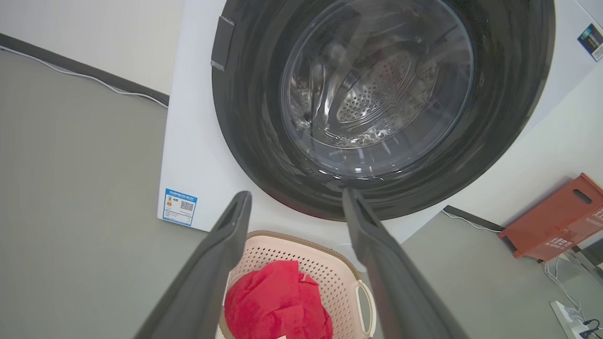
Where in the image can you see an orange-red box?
(560, 216)

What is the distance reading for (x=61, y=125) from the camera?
65.2 centimetres

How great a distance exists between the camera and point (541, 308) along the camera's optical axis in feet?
3.560

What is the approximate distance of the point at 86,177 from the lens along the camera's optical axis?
0.576 meters

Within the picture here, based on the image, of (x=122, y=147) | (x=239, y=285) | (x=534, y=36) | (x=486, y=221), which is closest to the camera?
(x=534, y=36)

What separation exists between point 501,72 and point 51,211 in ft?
3.007

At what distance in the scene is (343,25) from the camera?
0.363 m

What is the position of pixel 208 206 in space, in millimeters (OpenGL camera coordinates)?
(-204, -62, -517)

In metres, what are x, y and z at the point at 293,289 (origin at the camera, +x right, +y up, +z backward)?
(-0.015, -0.240, -0.501)

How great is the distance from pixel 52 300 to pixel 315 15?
2.076ft

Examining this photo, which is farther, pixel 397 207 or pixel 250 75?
pixel 397 207

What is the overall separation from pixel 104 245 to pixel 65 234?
81mm

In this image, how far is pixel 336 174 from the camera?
1.715 ft

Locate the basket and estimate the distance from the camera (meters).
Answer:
[325,268], 0.560 meters

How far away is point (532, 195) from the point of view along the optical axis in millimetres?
1235

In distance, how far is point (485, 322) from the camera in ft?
2.826

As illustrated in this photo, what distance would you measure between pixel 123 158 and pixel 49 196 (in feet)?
0.639

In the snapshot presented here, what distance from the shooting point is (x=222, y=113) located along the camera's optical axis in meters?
0.369
